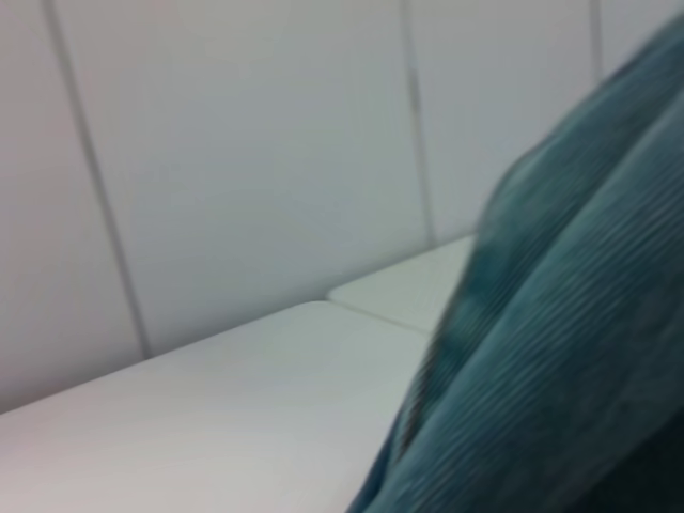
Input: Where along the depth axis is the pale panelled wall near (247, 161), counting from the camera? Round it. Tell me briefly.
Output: The pale panelled wall near (247, 161) lies at roughly 65 centimeters from the camera.
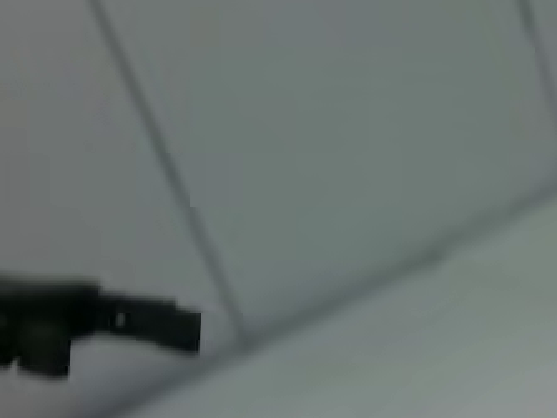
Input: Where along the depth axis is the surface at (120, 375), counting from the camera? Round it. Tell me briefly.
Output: The surface at (120, 375) lies at roughly 90 centimeters from the camera.
